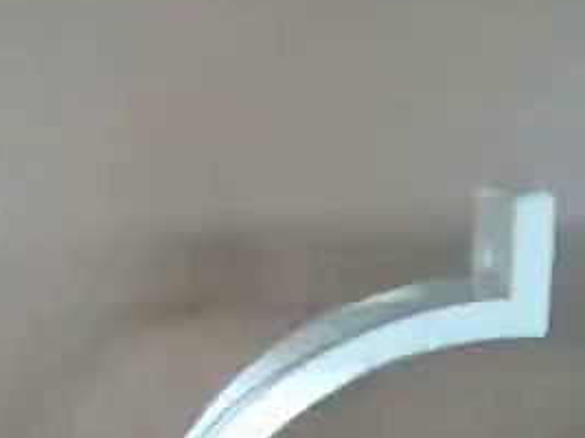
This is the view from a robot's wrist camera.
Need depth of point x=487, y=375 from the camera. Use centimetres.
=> Close to 23.2 cm.
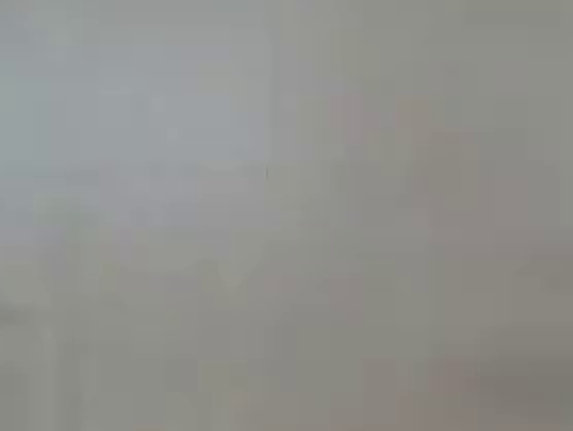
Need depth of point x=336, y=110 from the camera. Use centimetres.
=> Close to 58.8 cm.
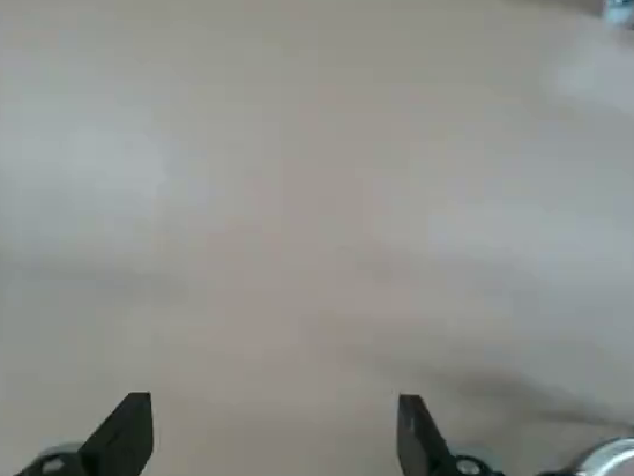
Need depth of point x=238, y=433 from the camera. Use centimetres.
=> Close to 45.6 cm.
